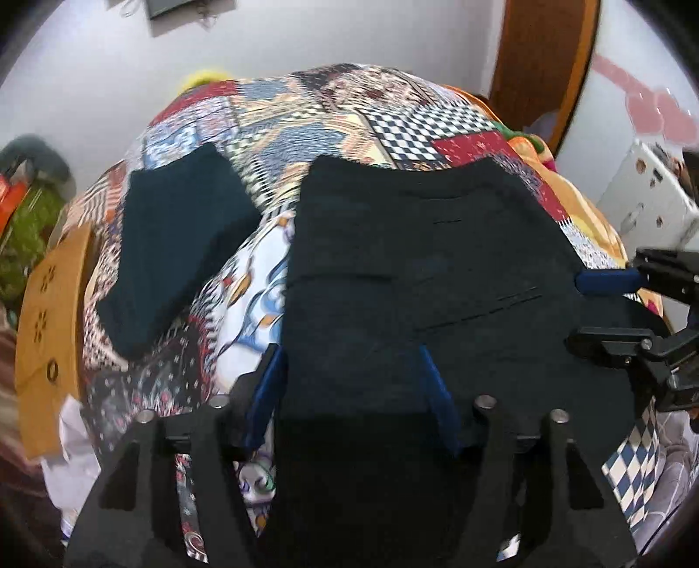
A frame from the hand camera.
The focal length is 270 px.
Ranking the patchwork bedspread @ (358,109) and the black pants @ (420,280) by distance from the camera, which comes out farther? the patchwork bedspread
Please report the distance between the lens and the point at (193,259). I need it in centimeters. about 24.0 centimeters
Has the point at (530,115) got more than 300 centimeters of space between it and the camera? no
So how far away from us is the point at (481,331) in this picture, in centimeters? about 12.0 centimeters
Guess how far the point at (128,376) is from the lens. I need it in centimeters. about 20.4 centimeters
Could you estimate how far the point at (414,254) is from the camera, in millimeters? about 146 millimeters
